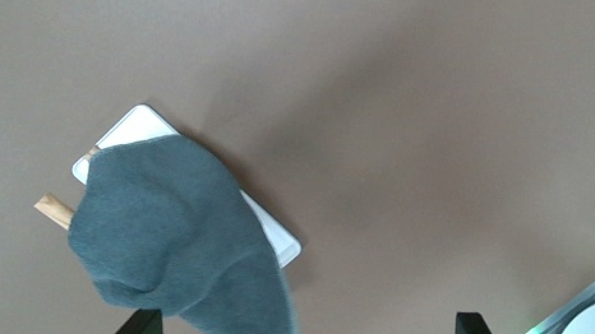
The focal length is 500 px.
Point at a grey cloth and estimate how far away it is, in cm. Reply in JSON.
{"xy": [167, 237], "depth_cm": 41.7}
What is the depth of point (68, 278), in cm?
54.2
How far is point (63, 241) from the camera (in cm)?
52.7
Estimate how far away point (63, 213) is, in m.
0.384
